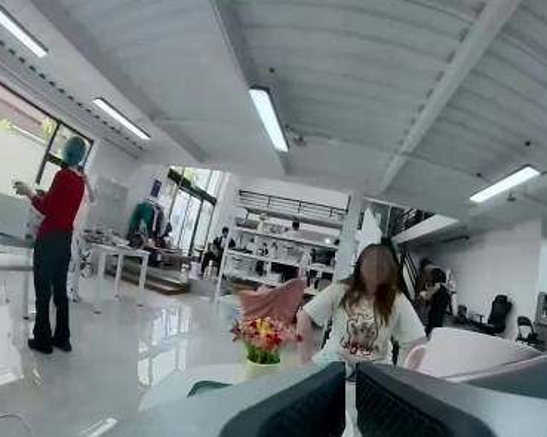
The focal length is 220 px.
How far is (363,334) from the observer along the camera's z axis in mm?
973

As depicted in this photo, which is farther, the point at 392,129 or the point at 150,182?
the point at 150,182

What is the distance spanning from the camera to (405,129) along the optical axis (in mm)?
2370

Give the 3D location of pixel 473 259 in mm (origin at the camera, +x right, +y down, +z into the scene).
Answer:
(4639, 861, 3804)

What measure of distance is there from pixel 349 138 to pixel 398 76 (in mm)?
1287

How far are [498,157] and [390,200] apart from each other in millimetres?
2170

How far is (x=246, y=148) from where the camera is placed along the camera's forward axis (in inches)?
167.16

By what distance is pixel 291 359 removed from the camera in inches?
81.88

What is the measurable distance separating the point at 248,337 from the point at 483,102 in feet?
8.688

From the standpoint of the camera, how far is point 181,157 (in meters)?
5.008

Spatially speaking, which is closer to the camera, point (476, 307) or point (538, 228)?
point (538, 228)

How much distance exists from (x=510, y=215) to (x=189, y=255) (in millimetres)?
7362

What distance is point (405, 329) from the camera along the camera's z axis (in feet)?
3.020

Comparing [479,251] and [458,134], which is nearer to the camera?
[458,134]

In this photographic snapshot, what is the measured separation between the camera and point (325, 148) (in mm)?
3464

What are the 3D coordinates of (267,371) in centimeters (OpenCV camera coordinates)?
(-4.0, 40.4, 53.5)

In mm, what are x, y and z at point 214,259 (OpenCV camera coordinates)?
(-1377, 918, 5288)

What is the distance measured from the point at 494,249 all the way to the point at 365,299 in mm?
4807

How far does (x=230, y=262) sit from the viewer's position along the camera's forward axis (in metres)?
3.879

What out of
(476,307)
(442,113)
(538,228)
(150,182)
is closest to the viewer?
(442,113)

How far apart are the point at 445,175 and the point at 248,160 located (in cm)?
369.5

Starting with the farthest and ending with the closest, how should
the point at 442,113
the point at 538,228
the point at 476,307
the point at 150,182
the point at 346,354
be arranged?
the point at 150,182
the point at 476,307
the point at 538,228
the point at 442,113
the point at 346,354

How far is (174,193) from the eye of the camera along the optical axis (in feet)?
18.878
